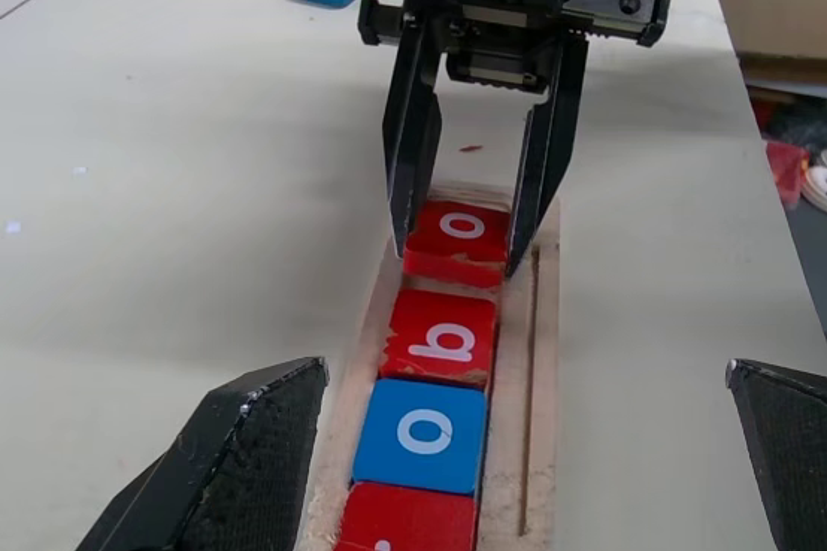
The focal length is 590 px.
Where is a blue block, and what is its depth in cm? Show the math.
Position in the image: (423, 430)
Opposite edges: (363, 429), (482, 443)
Span in the image = √((482 − 363)² + (443 − 429)²) = 120 px
Real span ≈ 3.1 cm
Distance = focal length × real span ÷ span in the image = 590 × 3.1 ÷ 120 = 15.2 cm
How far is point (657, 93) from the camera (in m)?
0.299
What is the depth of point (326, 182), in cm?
23.3
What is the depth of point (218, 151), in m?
0.240
